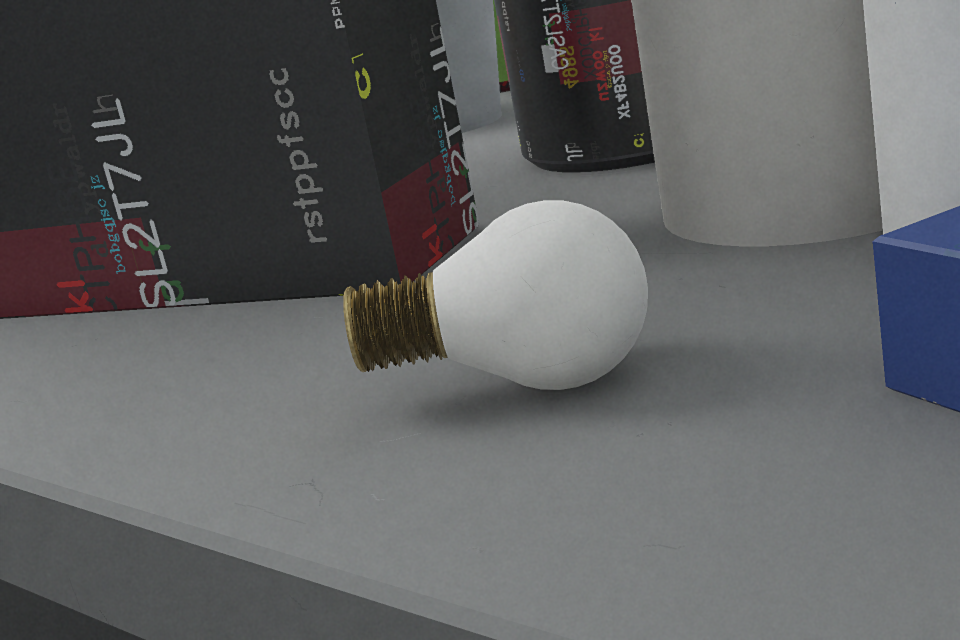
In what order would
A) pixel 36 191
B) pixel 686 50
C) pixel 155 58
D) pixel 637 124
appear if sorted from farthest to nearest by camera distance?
pixel 637 124, pixel 36 191, pixel 155 58, pixel 686 50

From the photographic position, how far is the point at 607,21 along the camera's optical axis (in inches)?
14.87

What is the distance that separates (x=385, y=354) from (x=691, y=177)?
106 millimetres

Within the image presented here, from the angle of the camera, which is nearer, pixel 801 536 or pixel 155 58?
pixel 801 536

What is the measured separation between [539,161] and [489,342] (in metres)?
0.200

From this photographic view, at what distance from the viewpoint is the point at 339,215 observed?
0.309m

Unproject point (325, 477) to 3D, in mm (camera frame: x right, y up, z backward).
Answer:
(-27, -27, -214)

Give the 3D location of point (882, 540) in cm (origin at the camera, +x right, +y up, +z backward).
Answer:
(5.3, -2.9, -16.2)

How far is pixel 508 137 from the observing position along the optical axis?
0.486 metres

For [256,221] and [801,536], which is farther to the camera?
[256,221]

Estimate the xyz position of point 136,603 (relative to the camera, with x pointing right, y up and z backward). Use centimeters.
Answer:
(-6.3, -5.2, -22.6)

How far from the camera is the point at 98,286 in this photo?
345 mm

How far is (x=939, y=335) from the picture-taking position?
0.190 metres

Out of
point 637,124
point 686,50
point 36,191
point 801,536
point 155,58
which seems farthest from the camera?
point 637,124

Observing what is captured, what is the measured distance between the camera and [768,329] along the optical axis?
241mm

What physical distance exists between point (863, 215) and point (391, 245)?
0.371ft

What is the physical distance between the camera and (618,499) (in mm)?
187

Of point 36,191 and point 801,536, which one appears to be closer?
point 801,536

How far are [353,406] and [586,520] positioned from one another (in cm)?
7.5

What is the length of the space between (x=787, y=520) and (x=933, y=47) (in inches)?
4.18

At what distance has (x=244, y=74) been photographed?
0.304m

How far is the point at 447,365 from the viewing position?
256 millimetres

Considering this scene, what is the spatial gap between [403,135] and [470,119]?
20.3 cm
